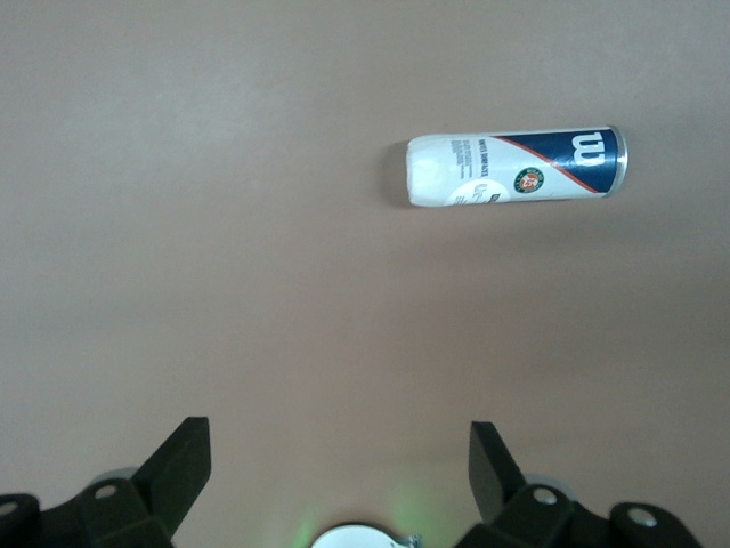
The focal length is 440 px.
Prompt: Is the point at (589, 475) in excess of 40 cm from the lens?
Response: Yes

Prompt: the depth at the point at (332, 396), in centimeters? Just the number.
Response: 59.8

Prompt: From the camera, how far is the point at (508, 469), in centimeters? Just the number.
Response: 11.7

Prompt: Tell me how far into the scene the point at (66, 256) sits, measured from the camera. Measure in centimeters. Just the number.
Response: 53.4

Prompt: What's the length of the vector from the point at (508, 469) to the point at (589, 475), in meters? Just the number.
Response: 0.645

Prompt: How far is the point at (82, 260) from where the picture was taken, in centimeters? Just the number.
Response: 53.7

